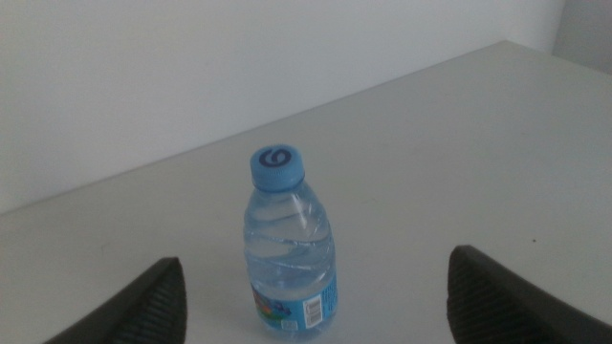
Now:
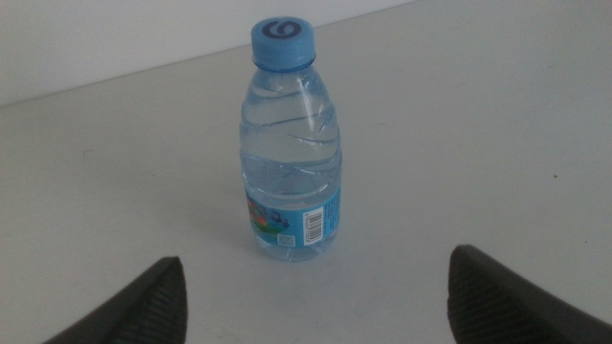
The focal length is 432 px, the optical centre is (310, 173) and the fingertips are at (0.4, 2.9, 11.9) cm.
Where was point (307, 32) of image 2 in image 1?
[296, 157]
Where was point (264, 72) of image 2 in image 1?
[262, 192]
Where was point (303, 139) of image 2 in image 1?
[298, 242]
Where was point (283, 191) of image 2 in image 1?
[284, 285]
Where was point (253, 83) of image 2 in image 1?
[253, 200]
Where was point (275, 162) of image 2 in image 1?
[276, 262]
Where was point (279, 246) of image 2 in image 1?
[283, 330]
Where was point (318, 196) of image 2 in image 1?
[316, 286]
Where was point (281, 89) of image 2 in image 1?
[277, 203]
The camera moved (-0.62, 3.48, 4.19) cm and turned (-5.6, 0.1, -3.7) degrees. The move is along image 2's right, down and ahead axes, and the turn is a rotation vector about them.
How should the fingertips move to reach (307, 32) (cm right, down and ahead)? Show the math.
Same point in image 1: (296, 157)
Lens distortion: small
Without the rotation = (296, 157) rotated by (5.6, -0.1, 3.7) degrees = (298, 114)
Parallax in y = 114 − 32 = 82 px
Pixels from centre = 114 − 173 = -59 px
Depth = (focal length × move down − pixels from centre × move ahead) / parallax = (432 × 3.48 − (-59) × 4.19) / 82 = (1503.36 − (-247.21)) / 82 = 1750.57 / 82 = 21.3 cm
Right of the camera = (x − centre x) × depth / focal length = (307 − 310) × 21.3 / 432 = -0.1 cm
Down from the camera = (y − centre y) × depth / focal length = (32 − 173) × 21.3 / 432 = -7.0 cm
Offset = (right, down, depth) − fingertips = (-0.1, -7.0, 21.3) − (0.4, 2.9, 11.9) = (-0.5, -9.9, 9.4) cm
Would the fingertips close on that exact spot? no
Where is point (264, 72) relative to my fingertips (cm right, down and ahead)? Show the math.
Same point in image 1: (262, 192)
Lens distortion: small
Without the rotation = (262, 192) rotated by (5.6, -0.1, 3.7) degrees = (261, 147)
Parallax in y = 147 − 72 = 75 px
Pixels from centre = 147 − 173 = -26 px
Depth = (focal length × move down − pixels from centre × move ahead) / parallax = (432 × 3.48 − (-26) × 4.19) / 75 = (1503.36 − (-108.94)) / 75 = 1612.3 / 75 = 21.5 cm
Right of the camera = (x − centre x) × depth / focal length = (264 − 310) × 21.5 / 432 = -2.3 cm
Down from the camera = (y − centre y) × depth / focal length = (72 − 173) × 21.5 / 432 = -5.0 cm
Offset = (right, down, depth) − fingertips = (-2.3, -5.0, 21.5) − (0.4, 2.9, 11.9) = (-2.7, -7.9, 9.6) cm
Would the fingertips close on that exact spot? no
